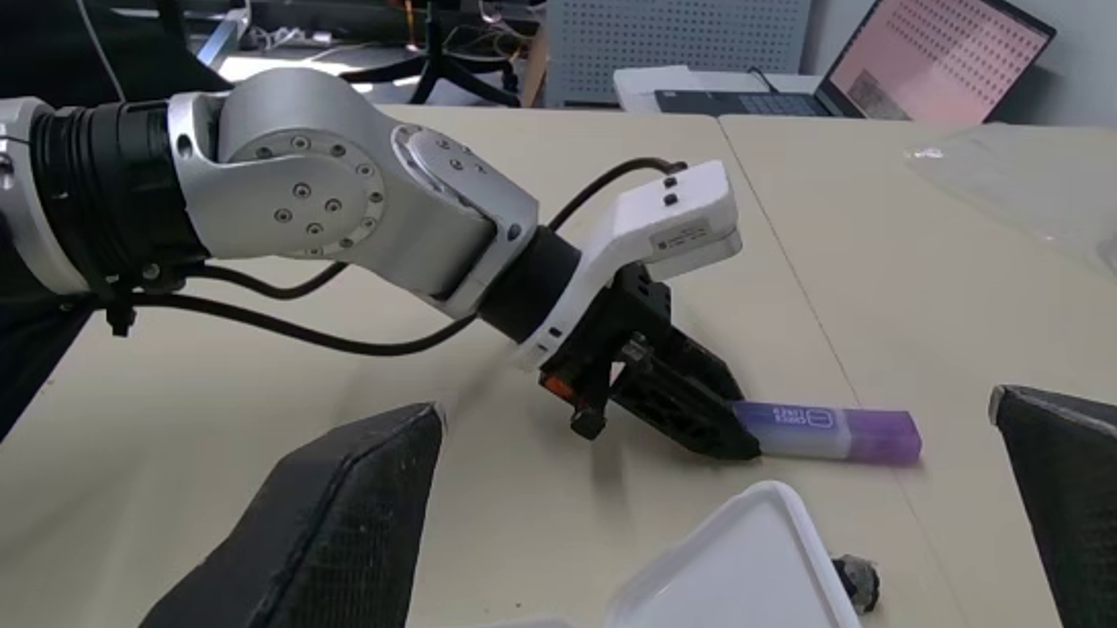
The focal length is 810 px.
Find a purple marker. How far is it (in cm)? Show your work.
Pixel: (798, 430)
Opposite edges: (748, 428), (921, 440)
Size in pixels = sqrt((921 - 748)^2 + (440 - 428)^2) = 173 px
Actual size ≈ 8.5 cm
Distance = focal length * actual size / size in pixels = 810 * 8.5 / 173 = 39.8 cm
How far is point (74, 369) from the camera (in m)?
0.39
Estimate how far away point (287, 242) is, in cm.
28.5
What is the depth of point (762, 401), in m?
0.39
